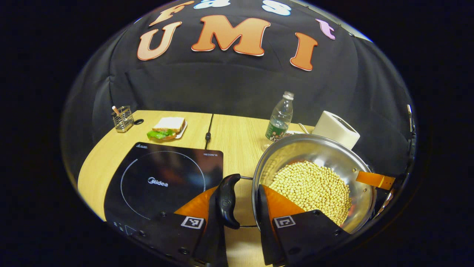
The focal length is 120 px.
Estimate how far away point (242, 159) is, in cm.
34.8
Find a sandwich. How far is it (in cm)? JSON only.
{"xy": [168, 127], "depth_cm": 36.7}
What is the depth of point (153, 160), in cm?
23.3
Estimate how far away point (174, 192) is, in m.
0.180
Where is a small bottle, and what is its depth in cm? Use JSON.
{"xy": [282, 114], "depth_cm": 30.4}
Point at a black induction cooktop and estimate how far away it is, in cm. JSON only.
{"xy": [165, 173], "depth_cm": 21.2}
